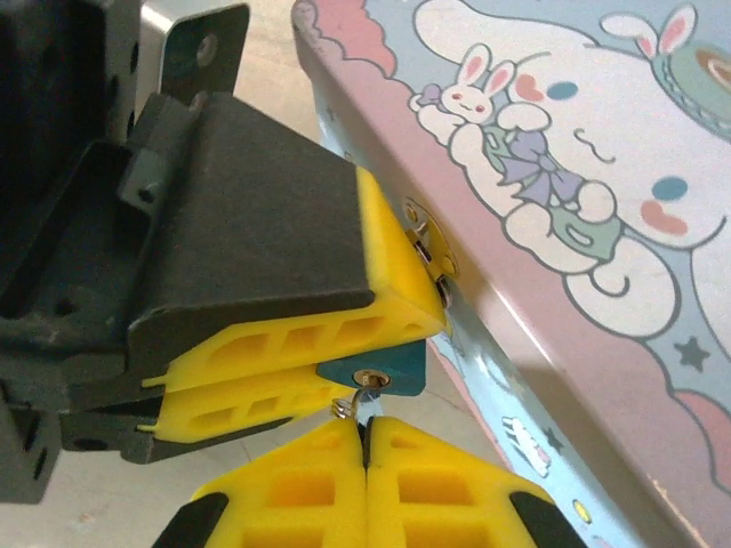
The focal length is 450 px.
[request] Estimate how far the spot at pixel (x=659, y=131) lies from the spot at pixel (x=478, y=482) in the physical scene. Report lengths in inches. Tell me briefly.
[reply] ~3.3 inches
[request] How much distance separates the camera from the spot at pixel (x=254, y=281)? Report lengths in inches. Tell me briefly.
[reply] The depth is 2.5 inches.
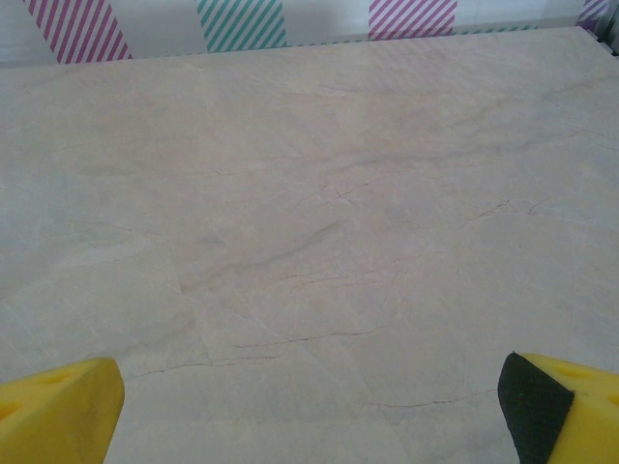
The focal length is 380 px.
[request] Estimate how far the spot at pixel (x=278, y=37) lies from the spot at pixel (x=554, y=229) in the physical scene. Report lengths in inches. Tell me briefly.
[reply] ~13.1 inches
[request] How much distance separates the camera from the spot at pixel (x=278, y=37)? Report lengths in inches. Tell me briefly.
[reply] The depth is 16.0 inches.
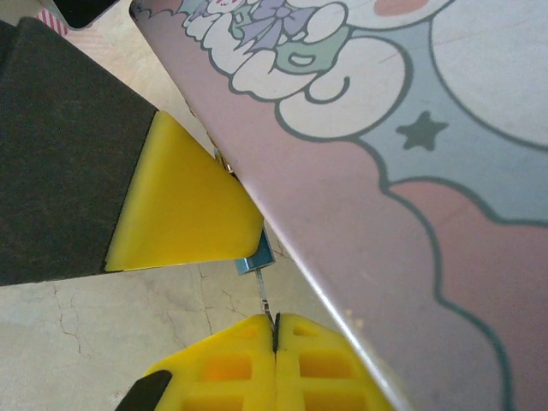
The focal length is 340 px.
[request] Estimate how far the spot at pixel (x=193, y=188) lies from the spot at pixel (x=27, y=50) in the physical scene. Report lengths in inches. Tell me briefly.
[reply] ~1.6 inches
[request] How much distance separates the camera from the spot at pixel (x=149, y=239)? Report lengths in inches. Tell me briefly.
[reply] The depth is 2.7 inches.
